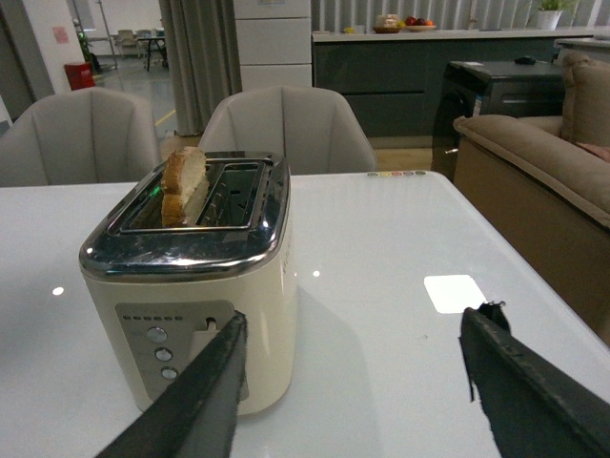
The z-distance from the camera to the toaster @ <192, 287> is 25 centimetres.
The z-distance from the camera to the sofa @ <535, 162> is 123 centimetres.
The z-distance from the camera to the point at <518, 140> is 135 centimetres.
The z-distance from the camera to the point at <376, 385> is 39 centimetres.
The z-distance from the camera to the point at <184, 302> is 26 centimetres.
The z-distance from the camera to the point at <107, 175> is 106 centimetres.
